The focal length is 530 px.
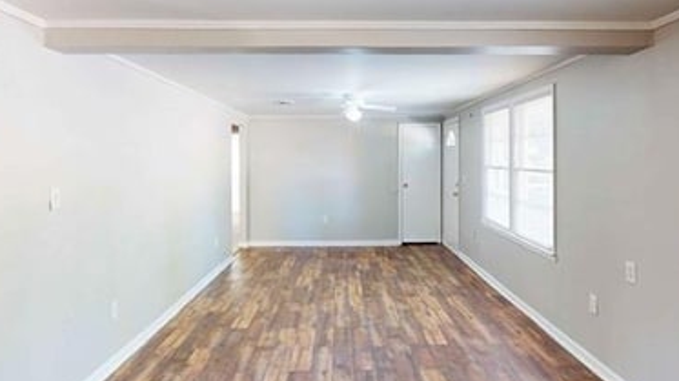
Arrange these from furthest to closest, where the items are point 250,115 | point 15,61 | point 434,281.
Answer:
point 250,115
point 434,281
point 15,61

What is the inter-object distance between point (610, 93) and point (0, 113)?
3.49 metres

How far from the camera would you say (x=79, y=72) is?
3224 mm

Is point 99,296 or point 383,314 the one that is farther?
point 383,314

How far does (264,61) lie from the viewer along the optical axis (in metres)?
3.84

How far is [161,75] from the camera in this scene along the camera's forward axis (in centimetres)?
445

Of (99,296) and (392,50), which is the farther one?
(99,296)

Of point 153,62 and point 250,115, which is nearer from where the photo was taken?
point 153,62

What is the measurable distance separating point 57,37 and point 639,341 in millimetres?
3701

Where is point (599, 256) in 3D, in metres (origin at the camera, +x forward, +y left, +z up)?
(3.56, -1.77, -0.44)

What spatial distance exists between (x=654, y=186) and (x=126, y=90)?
3532mm

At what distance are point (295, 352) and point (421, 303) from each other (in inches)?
68.8

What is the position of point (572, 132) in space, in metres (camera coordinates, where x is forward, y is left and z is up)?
(3.96, -1.78, 0.45)

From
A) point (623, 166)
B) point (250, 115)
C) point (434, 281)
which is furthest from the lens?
point (250, 115)

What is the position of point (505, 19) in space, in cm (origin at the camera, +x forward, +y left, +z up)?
(275, -89, 91)

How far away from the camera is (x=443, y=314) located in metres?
4.95

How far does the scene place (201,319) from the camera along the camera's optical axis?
4.86 meters

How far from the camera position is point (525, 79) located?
4.76 metres

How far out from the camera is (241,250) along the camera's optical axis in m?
8.37

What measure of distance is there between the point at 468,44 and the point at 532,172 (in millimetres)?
2473

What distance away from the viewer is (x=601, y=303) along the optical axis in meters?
3.52

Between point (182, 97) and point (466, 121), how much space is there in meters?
3.88

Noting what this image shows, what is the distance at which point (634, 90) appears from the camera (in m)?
3.10
